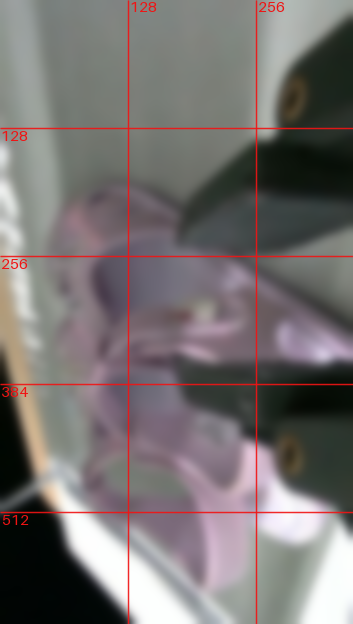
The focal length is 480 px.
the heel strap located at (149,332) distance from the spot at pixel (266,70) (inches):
4
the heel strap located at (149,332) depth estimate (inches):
6
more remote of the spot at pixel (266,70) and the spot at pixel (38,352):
spot at pixel (38,352)
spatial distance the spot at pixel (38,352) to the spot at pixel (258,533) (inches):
8
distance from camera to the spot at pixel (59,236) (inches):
9
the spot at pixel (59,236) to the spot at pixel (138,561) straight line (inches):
12
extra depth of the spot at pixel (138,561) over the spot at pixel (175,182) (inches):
8
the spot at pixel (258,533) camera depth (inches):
10
